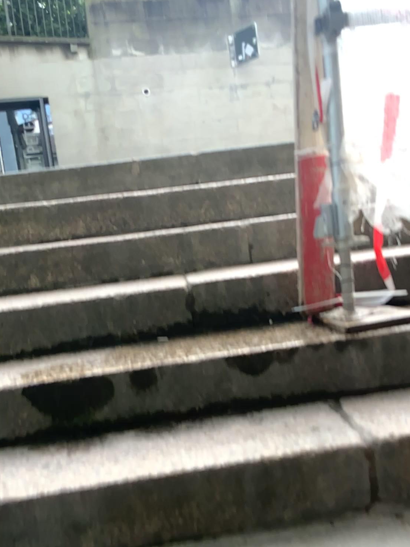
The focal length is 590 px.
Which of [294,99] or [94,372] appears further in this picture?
[294,99]

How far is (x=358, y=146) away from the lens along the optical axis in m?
1.70

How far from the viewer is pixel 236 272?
2.02 meters

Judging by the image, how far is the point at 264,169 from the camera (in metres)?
2.65

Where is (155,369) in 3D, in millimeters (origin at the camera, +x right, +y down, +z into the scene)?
(-138, 268, 1637)

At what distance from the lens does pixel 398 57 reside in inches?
56.9

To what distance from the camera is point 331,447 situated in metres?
1.33

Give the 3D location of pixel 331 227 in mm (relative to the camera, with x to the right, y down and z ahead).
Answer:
(394, -144, 1837)

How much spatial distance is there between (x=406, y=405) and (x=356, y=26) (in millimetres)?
1022

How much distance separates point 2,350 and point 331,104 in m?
1.29

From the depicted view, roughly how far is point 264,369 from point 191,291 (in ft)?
1.35

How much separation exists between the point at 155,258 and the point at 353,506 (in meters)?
1.13

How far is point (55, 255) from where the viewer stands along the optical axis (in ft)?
7.14

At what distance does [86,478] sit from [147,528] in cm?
18

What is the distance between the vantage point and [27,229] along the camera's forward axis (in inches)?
91.6

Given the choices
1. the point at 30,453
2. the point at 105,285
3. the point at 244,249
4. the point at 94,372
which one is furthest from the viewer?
the point at 244,249

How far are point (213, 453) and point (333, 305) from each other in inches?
28.4

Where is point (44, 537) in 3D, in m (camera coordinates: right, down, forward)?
(-0.36, 0.58, 1.29)

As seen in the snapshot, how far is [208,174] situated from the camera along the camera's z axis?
261 cm

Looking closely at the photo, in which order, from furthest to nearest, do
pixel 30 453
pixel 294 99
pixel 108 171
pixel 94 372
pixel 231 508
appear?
pixel 108 171
pixel 294 99
pixel 94 372
pixel 30 453
pixel 231 508

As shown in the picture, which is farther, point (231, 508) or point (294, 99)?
point (294, 99)

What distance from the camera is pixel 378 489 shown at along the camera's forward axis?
136cm

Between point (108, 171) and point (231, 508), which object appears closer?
point (231, 508)
